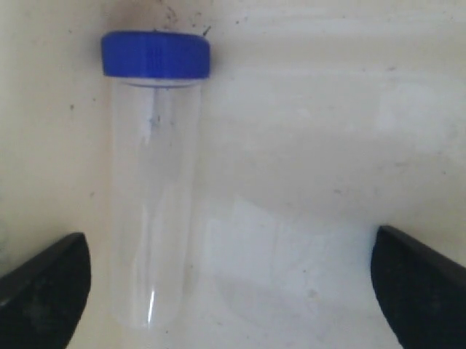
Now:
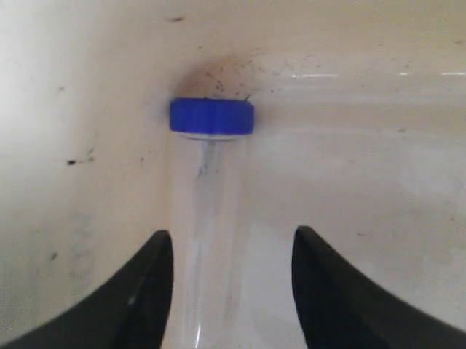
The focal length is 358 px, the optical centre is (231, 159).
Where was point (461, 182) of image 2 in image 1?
[458, 131]
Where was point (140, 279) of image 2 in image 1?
on the gripper
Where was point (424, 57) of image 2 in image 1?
out of view
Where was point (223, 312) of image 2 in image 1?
[184, 282]
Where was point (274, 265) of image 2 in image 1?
[240, 230]
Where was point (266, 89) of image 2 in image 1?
[229, 19]
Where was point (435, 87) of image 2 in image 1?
[433, 13]
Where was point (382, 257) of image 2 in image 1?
[362, 218]
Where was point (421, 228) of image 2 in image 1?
[408, 185]
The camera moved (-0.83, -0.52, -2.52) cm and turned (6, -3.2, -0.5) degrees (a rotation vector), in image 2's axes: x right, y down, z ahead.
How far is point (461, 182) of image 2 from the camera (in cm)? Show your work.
In image 1: (458, 131)
Lens distortion: small
With the camera's turn undone = (458, 131) rotated by (-6, 3.2, 0.5) degrees = (487, 170)
Disparity in x = 487 - 461 = 26 px
Pixels from centre = 487 - 231 = 256 px
Depth = (focal length * move right - pixels from centre * move ahead) / disparity = (358 * (-0.83) - 256 * (-2.52)) / 26 = (-297.14 - (-645.12)) / 26 = 347.98 / 26 = 13.4 cm
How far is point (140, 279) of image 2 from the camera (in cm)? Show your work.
In image 1: it moves with the camera, so can't triangulate
Depth ~ 8.6 cm
